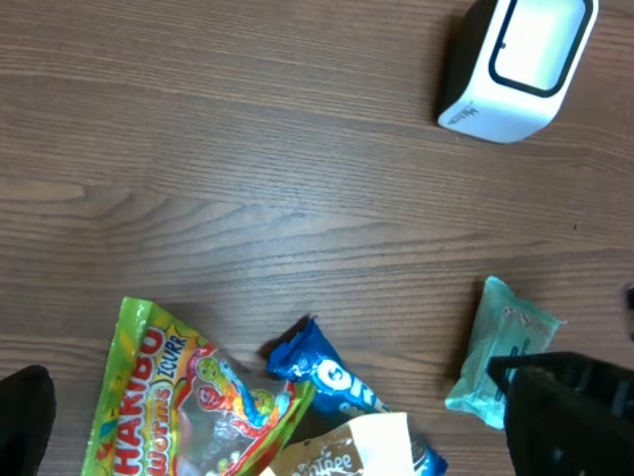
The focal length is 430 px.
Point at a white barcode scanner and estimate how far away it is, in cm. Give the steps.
Pixel: (519, 41)
Edges: (455, 42), (569, 80)
Apparent span = sqrt((569 - 455)**2 + (80 - 42)**2) = 120 px
Physical span ~ 10.2 cm
Depth = focal length * physical span / apparent span = 430 * 10.2 / 120 = 36.5 cm
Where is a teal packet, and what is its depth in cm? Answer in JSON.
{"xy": [514, 329], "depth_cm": 38.0}
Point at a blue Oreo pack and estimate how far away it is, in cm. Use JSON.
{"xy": [305, 358], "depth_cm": 34.9}
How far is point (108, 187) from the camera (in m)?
0.36
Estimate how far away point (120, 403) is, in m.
0.33
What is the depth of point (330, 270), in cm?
38.9
